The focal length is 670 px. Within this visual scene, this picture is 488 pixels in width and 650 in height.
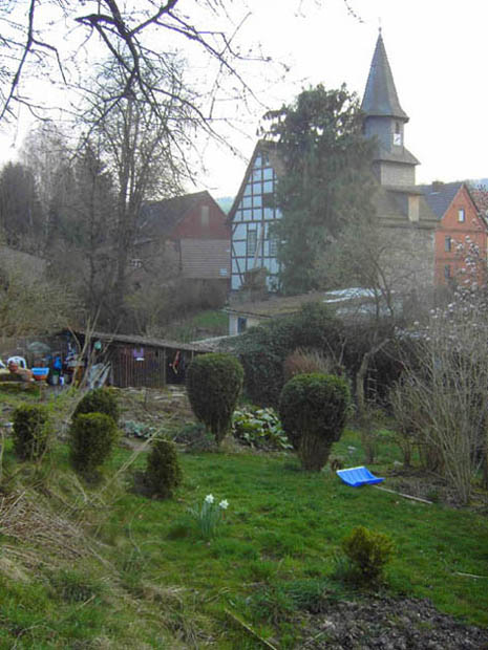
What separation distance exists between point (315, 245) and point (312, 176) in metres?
3.33

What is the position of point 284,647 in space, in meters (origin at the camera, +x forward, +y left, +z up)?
(3.76, -0.23, -1.82)

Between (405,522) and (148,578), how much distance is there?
9.63 ft

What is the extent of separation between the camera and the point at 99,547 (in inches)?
193

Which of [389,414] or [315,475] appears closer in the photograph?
[315,475]

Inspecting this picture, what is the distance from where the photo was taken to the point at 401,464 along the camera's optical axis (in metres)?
10.2

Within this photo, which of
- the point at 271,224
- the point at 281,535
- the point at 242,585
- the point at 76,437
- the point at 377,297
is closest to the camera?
the point at 242,585

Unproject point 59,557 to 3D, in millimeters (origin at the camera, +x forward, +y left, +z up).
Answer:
(4375, 1208, -1521)

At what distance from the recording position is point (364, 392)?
1912 cm

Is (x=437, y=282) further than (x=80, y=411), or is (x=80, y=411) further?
(x=437, y=282)

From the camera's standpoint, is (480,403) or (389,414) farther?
(389,414)

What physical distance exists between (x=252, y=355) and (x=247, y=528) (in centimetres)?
1232

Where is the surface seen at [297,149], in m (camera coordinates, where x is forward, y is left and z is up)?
(31.05, -2.48, 8.16)

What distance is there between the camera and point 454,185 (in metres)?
39.5

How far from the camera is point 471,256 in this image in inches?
642

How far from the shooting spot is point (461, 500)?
25.0 feet

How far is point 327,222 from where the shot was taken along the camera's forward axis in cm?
3102

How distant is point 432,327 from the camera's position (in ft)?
28.1

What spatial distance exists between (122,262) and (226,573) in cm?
2135

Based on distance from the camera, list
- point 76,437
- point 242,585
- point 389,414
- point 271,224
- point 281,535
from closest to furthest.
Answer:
point 242,585
point 281,535
point 76,437
point 389,414
point 271,224

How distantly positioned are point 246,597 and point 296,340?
15.0 m

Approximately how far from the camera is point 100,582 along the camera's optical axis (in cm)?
404

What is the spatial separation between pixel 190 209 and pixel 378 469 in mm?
33533
